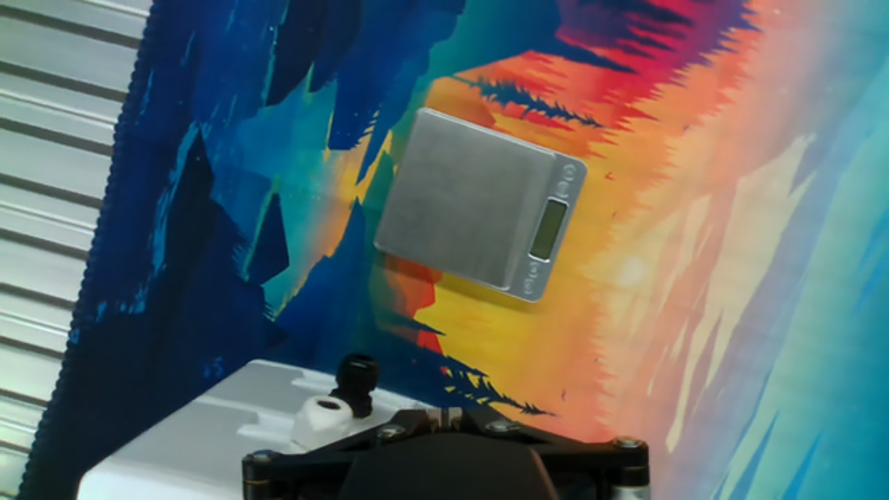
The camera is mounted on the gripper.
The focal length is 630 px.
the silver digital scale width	4.5 inches.
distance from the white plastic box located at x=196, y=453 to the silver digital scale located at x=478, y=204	8.5 inches.
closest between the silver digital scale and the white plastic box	The white plastic box.
